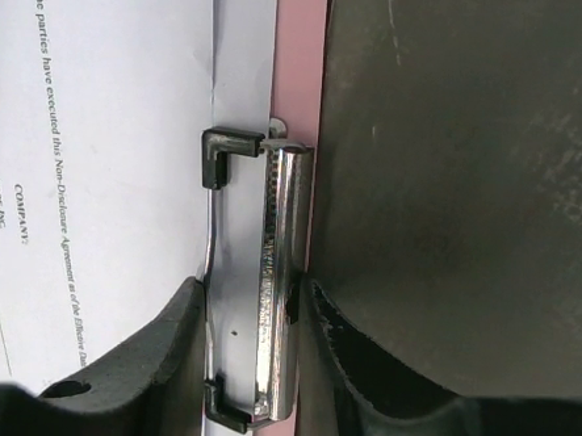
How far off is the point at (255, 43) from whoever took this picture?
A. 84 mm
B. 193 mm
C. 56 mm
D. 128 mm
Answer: D. 128 mm
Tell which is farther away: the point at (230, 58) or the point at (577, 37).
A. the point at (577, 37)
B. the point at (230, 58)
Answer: B. the point at (230, 58)
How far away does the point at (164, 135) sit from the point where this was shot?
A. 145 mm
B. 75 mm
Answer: A. 145 mm
